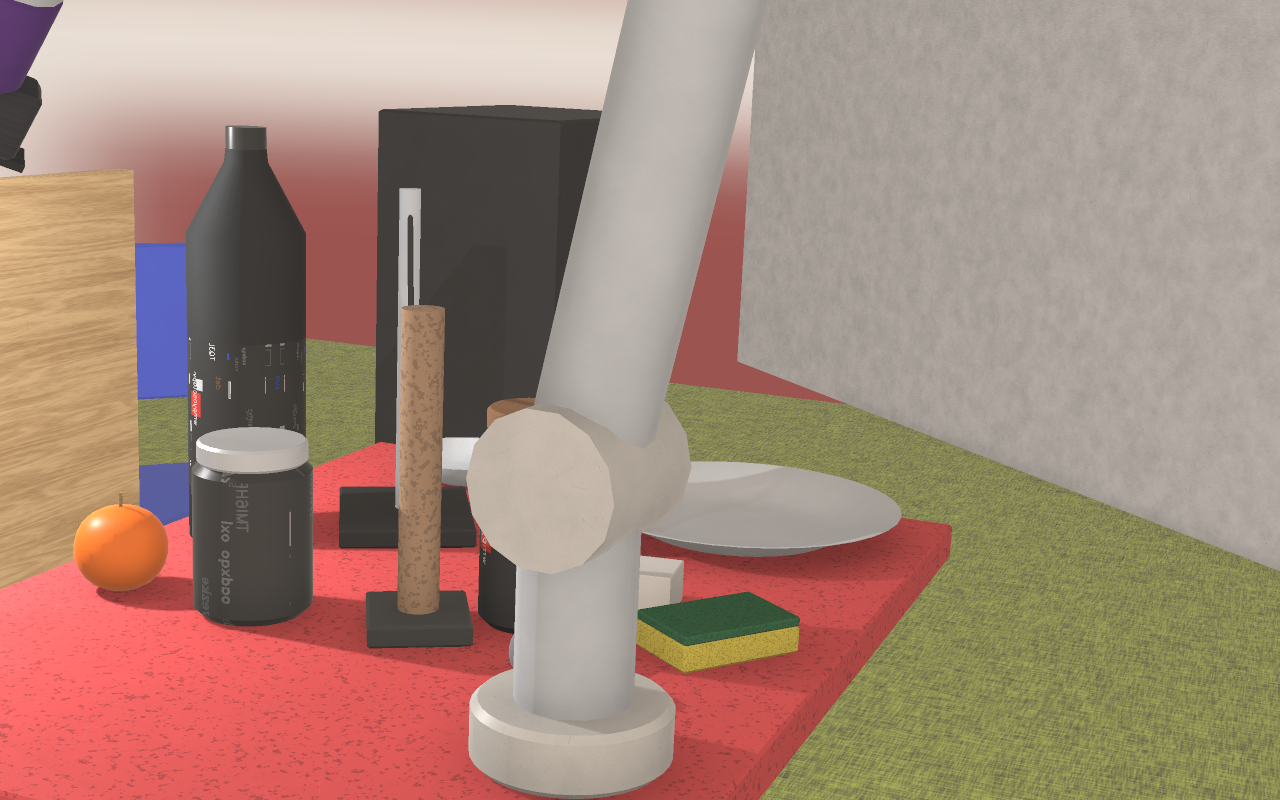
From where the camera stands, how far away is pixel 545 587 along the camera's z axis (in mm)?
867

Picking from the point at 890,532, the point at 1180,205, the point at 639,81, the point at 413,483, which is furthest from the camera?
the point at 1180,205

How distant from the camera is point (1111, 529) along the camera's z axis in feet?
14.748

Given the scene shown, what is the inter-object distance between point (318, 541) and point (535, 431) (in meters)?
0.494

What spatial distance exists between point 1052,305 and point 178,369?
112.57 inches

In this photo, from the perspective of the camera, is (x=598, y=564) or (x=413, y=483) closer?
(x=598, y=564)

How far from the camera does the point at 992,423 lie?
17.082 ft

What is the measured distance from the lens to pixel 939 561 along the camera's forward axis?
137.2 cm

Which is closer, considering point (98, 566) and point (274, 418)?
point (98, 566)

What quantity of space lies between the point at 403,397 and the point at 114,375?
0.725 metres

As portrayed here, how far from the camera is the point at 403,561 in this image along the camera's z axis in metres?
1.082

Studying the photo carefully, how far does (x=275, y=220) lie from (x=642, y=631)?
0.415 meters

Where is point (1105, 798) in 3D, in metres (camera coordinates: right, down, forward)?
(0.792, 0.678, 2.843)

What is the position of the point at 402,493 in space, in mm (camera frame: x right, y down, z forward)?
(-153, 60, 1074)

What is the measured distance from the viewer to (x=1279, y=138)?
13.508ft

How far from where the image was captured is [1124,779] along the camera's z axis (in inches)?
115.06

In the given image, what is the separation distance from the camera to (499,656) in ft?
3.479
